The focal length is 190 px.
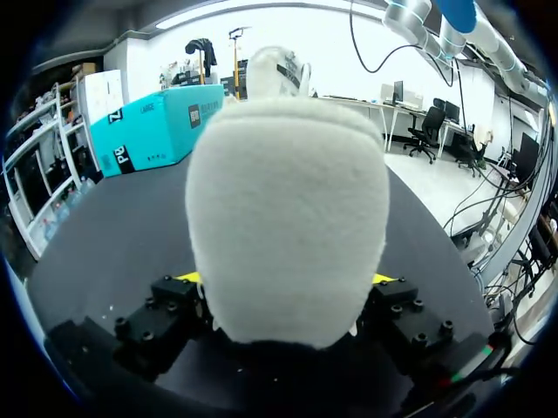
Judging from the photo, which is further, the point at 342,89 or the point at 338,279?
the point at 342,89

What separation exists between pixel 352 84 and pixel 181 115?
3.118m

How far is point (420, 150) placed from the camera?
94.59 inches

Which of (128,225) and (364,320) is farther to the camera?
(128,225)

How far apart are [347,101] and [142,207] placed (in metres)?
2.712

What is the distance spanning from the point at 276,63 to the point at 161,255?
0.639ft

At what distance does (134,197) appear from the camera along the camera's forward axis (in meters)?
0.233

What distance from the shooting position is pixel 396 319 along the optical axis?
50 millimetres

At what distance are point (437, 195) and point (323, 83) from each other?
2.343 metres

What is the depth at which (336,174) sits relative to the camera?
0.040m

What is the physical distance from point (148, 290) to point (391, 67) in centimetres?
385.0

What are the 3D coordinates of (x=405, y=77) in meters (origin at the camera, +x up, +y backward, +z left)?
(2.379, -2.227, -2.298)

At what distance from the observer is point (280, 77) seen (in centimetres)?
11.2

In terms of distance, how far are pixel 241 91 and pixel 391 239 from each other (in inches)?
103.18

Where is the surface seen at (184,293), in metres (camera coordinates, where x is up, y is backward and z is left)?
(-0.037, -0.061, 0.041)

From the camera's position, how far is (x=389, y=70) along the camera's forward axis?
2191 millimetres

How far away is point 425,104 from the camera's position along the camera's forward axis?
2.477 meters

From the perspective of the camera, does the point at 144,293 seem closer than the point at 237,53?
Yes

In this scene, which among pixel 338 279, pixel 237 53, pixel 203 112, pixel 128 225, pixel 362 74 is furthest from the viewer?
pixel 362 74

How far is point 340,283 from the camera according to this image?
0.048 m

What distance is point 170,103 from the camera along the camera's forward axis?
26.5 cm

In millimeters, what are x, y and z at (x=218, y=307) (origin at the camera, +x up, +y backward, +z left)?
(-36, -54, 23)

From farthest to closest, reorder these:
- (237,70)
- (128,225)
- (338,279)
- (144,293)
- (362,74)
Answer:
(362,74), (237,70), (128,225), (144,293), (338,279)
